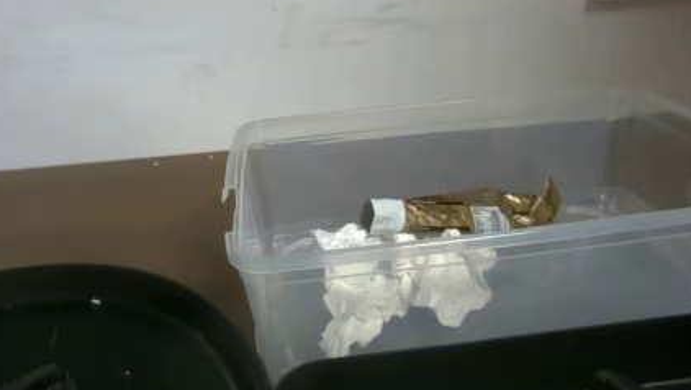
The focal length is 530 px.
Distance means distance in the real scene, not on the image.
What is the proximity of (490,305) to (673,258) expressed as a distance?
9.8cm

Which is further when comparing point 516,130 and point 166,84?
point 166,84

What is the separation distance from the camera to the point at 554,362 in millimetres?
289

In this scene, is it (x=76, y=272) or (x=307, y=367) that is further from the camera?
(x=76, y=272)

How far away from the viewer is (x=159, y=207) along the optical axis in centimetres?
51.5

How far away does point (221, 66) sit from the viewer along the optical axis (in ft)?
1.903

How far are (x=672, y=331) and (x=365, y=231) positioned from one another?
0.188m

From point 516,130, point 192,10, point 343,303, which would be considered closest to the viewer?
point 343,303

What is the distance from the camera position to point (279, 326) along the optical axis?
26.9 centimetres

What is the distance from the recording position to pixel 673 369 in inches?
11.94

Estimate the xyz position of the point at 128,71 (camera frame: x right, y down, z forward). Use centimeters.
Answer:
(-23.7, -13.5, 57.2)

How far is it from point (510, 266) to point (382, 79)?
0.383 meters

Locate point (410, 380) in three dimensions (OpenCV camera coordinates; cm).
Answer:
(3.4, 9.9, 28.2)

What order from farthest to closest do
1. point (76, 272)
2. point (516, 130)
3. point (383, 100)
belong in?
point (383, 100) → point (516, 130) → point (76, 272)

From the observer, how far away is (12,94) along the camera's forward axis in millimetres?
568

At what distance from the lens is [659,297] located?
0.295 metres

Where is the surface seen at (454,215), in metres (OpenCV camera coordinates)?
(0.077, 0.015, 0.381)

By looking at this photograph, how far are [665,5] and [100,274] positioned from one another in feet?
2.101

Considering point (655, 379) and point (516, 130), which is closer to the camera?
point (655, 379)

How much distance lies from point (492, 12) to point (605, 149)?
216 millimetres

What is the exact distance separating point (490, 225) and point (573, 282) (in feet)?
0.381

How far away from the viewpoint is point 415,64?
60.3 centimetres

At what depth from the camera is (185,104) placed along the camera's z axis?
0.595 m
